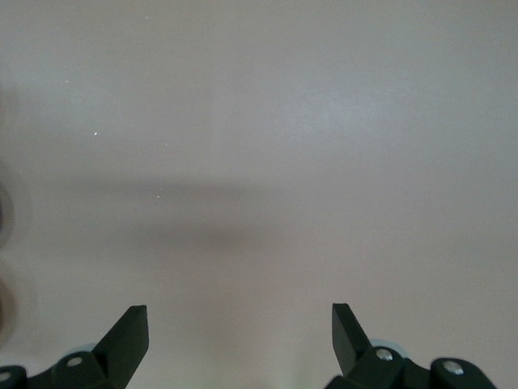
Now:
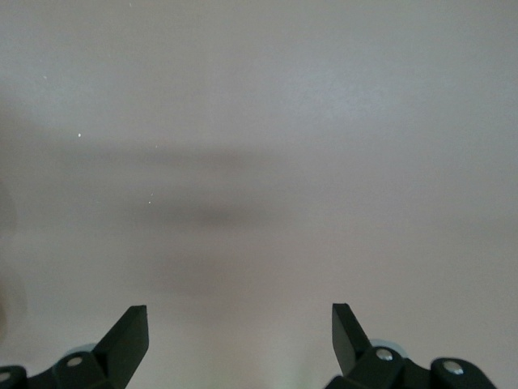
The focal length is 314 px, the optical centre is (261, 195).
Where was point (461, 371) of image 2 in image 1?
on the gripper
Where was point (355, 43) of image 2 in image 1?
[346, 51]
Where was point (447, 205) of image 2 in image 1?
[434, 199]
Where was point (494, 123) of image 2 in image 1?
[474, 123]
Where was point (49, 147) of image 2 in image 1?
[66, 144]
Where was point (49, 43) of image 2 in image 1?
[72, 51]
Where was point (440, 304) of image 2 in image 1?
[432, 295]
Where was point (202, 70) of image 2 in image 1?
[209, 75]
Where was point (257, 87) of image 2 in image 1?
[259, 90]
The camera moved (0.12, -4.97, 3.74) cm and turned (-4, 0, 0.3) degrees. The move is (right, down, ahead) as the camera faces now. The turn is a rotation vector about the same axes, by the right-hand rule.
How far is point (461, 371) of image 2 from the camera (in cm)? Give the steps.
Same point in image 1: it moves with the camera, so can't triangulate
Estimated depth ≈ 9.2 cm
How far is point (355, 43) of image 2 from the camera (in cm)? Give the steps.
Same point in image 1: (346, 51)
Lens distortion: small
Without the rotation = (346, 51) rotated by (4, 0, -0.3) degrees = (348, 23)
Disparity in y = 23 - 43 = -20 px
Pixels from centre = 23 - 195 = -172 px
Depth = (focal length · move down - pixels from centre · move ahead) / disparity = (314 · (-4.97) - (-172) · 3.74) / (-20) = (-1560.58 - (-643.28)) / (-20) = -917.3 / (-20) = 45.9 cm
